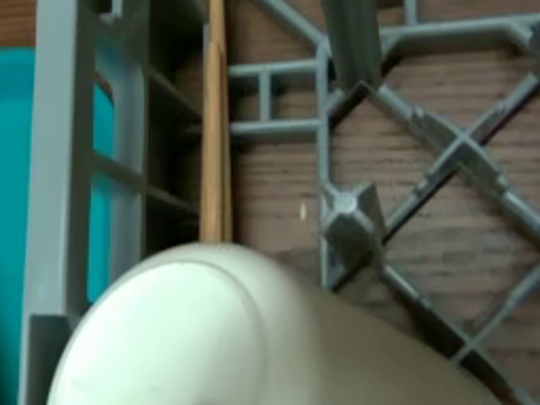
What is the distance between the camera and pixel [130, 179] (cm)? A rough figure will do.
~16 centimetres.

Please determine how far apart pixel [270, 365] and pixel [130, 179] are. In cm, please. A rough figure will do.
~8 centimetres.

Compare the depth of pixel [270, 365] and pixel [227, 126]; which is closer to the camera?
Pixel [270, 365].

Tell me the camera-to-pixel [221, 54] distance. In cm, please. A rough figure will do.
~21 centimetres.

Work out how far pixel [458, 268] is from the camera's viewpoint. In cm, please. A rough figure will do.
~21 centimetres.

